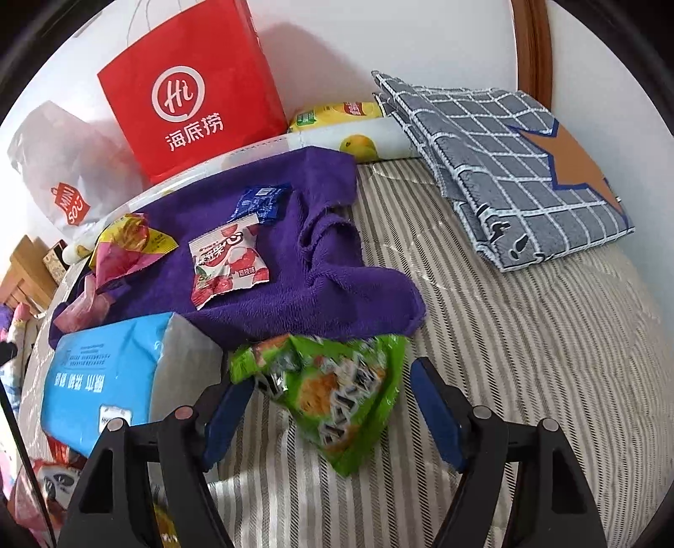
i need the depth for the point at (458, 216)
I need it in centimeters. 18.9 cm
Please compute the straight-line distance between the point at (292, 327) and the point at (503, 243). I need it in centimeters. 14.3 cm
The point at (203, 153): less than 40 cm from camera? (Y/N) Y
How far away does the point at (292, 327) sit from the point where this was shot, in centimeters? 13.7 cm
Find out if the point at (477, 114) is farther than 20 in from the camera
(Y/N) N
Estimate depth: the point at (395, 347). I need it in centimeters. 12.1 cm
